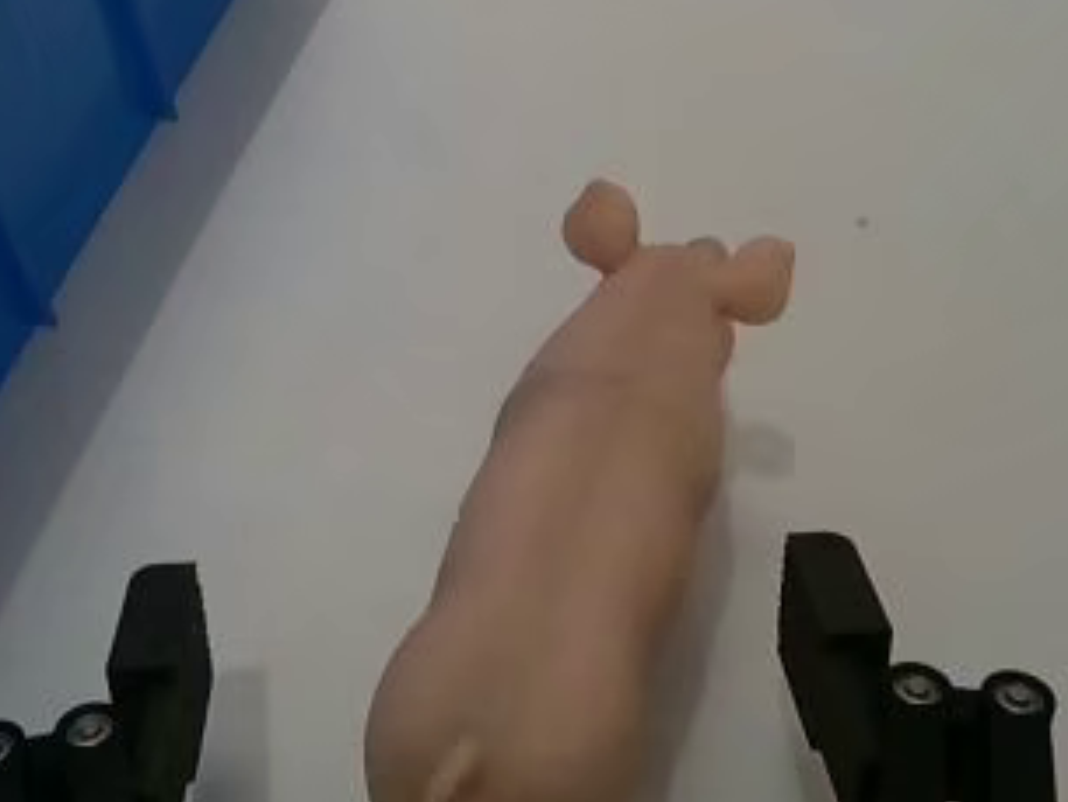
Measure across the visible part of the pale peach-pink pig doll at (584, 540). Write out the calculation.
Actual size ≈ 2.8 cm
Edges: (465, 499), (687, 575)
Size in pixels = √((687 - 465)² + (575 - 499)²) = 235 px
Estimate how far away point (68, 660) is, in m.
0.198
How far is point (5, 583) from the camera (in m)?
0.206
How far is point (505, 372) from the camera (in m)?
0.228
